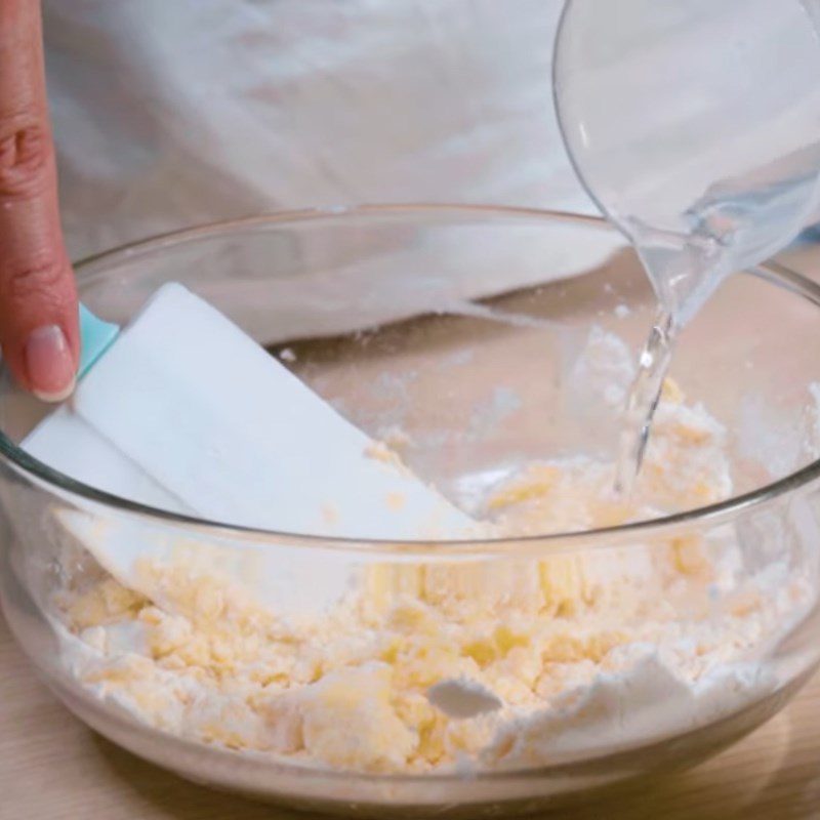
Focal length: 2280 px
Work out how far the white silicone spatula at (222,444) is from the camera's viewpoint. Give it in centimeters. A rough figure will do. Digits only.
52
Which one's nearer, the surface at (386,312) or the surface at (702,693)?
surface at (702,693)
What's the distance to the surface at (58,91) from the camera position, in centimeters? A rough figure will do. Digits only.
62
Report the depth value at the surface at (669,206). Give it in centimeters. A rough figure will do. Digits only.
52
